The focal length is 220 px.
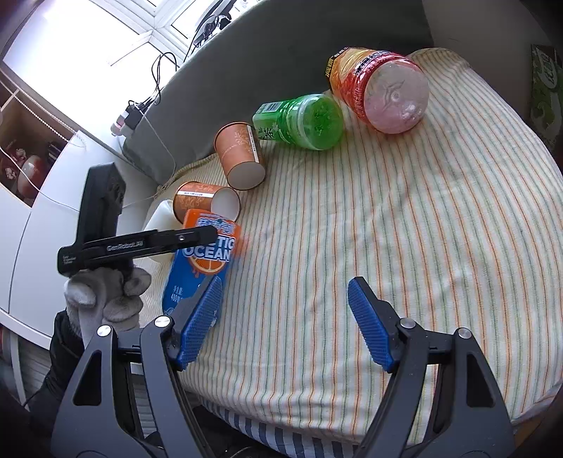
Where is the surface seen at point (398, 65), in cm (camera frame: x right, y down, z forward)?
(9.8, -13.4, 12.9)

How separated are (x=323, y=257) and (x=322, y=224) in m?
0.034

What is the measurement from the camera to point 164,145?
491 millimetres

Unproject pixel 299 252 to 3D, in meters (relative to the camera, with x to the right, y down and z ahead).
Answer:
(0.016, 0.028, 0.203)

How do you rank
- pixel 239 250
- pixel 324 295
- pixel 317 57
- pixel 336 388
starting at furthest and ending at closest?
pixel 317 57
pixel 239 250
pixel 324 295
pixel 336 388

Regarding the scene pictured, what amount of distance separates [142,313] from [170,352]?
420mm

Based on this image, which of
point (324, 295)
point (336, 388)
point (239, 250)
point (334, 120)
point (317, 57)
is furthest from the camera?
point (317, 57)

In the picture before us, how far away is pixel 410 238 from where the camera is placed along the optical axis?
0.144 meters

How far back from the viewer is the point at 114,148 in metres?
0.540

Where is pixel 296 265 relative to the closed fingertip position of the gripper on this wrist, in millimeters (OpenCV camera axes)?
(11, 2, 70)

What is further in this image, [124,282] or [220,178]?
[220,178]

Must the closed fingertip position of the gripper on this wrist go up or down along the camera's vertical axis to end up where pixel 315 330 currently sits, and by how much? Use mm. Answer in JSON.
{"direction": "down", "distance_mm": 50}

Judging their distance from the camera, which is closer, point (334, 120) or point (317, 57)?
point (334, 120)

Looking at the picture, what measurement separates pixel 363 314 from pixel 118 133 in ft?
2.327

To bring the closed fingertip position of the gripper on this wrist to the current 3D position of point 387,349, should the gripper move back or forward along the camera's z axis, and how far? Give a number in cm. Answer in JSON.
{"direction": "back", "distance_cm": 6.9}

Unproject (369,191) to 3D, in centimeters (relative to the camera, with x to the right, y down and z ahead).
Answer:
(7.9, -2.9, 18.5)

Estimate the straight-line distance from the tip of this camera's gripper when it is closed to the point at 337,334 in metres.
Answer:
0.065

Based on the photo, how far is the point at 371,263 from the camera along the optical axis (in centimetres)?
15.6

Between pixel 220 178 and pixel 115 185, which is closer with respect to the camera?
pixel 115 185

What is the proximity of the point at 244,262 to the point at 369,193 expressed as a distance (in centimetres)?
15.4

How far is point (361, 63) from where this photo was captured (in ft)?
0.480

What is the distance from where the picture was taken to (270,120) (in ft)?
0.834

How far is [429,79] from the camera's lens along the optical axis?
0.183m

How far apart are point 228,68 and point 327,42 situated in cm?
18.4

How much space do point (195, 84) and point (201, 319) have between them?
1.439 feet

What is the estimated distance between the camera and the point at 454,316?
9.9 cm

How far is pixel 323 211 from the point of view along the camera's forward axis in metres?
0.209
